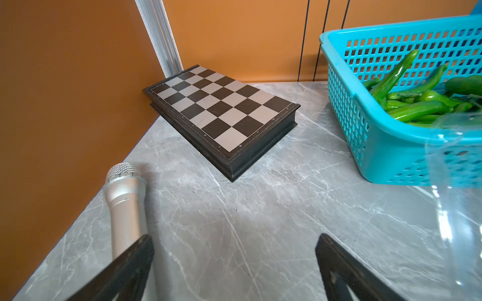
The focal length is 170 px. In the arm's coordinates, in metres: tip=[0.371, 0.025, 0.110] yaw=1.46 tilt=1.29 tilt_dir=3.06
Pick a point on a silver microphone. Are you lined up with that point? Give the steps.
Silver microphone: at (125, 206)
Where the gripper would land if lowered straight down: (246, 282)
Error right in the image ≈ -0.130 m
Error up in the image ≈ 0.061 m
Image right, in the arm's axes = (cos(yaw), sin(yaw)) = (cos(1.46), sin(1.46)) = (0.111, 0.994)
Image up, in the arm's axes = (-sin(yaw), cos(yaw)) = (-0.994, 0.111)
Move = error right × image right + error up × image up = -0.130 × (0.111, 0.994) + 0.061 × (-0.994, 0.111) = (-0.075, -0.122) m
New position = tip + move = (0.371, 0.025) + (-0.075, -0.122) = (0.296, -0.097) m
Distance to move = √((-0.075)² + (-0.122)²) = 0.143 m
Lined up (within 0.02 m)? 0.143 ≥ 0.02, so no
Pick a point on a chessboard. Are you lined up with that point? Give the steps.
Chessboard: at (221, 109)
Where the gripper would land if lowered straight down: (246, 282)
Error right in the image ≈ -0.029 m
Error up in the image ≈ 0.221 m
Image right, in the arm's axes = (cos(yaw), sin(yaw)) = (cos(1.46), sin(1.46)) = (0.111, 0.994)
Image up, in the arm's axes = (-sin(yaw), cos(yaw)) = (-0.994, 0.111)
Move = error right × image right + error up × image up = -0.029 × (0.111, 0.994) + 0.221 × (-0.994, 0.111) = (-0.223, -0.004) m
New position = tip + move = (0.371, 0.025) + (-0.223, -0.004) = (0.148, 0.021) m
Distance to move = √((-0.223)² + (-0.004)²) = 0.223 m
Lined up (within 0.02 m)? 0.223 ≥ 0.02, so no
